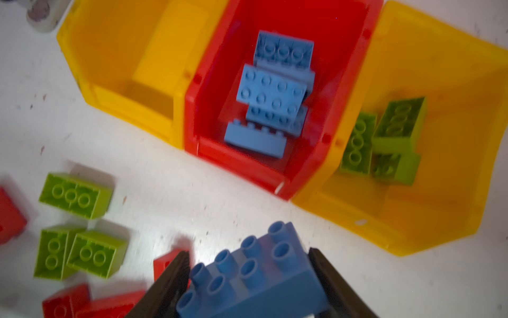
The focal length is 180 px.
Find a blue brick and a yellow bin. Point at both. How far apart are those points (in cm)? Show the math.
Blue brick: at (258, 140), depth ~ 18.3 cm
Yellow bin: at (135, 45), depth ~ 21.4 cm
Difference in the image plane ~ 18.2 cm
Depth difference = 21.4 - 18.3 = 3.1 cm
Total distance = sqrt(difference in the image plane**2 + depth difference**2) = sqrt(18.2**2 + 3.1**2) = 18.5 cm
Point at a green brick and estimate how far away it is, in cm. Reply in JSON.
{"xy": [82, 198], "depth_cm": 19.9}
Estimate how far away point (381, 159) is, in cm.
19.7
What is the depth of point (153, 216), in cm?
21.5
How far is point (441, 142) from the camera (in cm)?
17.1
